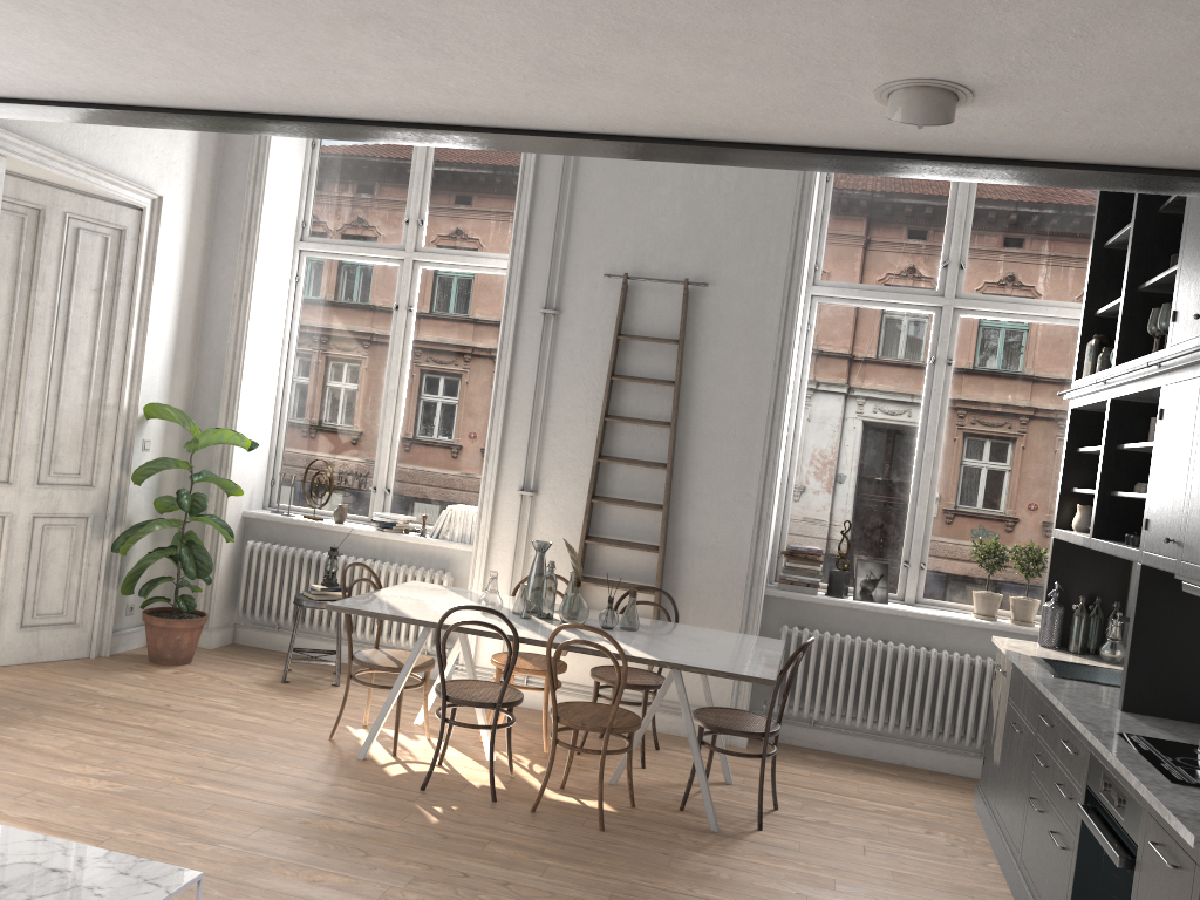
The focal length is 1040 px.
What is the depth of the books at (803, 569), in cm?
659.4
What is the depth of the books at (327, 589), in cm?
669.3
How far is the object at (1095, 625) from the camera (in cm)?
549.5
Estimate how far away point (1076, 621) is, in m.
5.40
